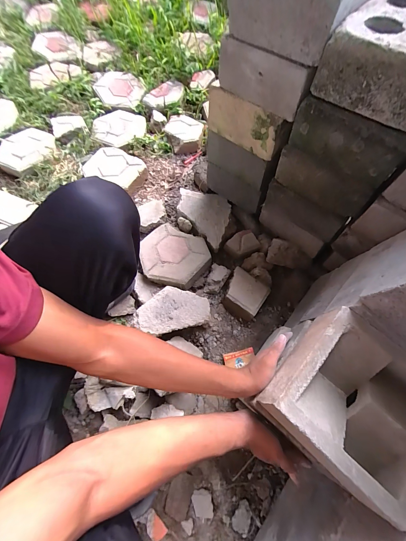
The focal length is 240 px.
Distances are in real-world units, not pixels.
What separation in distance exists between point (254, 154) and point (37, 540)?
70.6 centimetres

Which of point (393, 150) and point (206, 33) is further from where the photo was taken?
point (206, 33)

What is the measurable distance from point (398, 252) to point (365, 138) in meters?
0.201

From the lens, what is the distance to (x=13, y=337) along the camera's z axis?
0.835 feet

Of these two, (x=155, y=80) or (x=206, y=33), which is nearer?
(x=155, y=80)

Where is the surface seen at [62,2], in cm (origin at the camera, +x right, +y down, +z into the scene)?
(-64.5, -123.2, 111.2)

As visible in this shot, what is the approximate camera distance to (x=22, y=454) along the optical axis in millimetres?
296

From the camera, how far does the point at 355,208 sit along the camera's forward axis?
514 mm

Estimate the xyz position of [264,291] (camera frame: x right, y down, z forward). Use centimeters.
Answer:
(17.3, 5.8, 67.9)

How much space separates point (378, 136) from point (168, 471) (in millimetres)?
606

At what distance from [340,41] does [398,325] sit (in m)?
0.429

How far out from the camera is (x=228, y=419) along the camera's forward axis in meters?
0.426

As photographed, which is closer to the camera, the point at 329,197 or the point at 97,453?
the point at 97,453

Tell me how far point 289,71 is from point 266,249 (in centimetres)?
43.5

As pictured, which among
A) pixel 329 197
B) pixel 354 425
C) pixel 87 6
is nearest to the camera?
pixel 354 425

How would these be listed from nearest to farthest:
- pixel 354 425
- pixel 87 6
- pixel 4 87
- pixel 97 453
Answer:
pixel 97 453, pixel 354 425, pixel 4 87, pixel 87 6

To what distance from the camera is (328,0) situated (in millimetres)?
355

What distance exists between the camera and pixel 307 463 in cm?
44.9

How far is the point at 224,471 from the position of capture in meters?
0.553

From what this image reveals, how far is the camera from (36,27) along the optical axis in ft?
3.617

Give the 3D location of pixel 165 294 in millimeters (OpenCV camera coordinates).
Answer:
(-98, 63, 640)

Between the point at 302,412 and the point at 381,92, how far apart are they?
0.485m

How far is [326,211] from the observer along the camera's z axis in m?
0.560
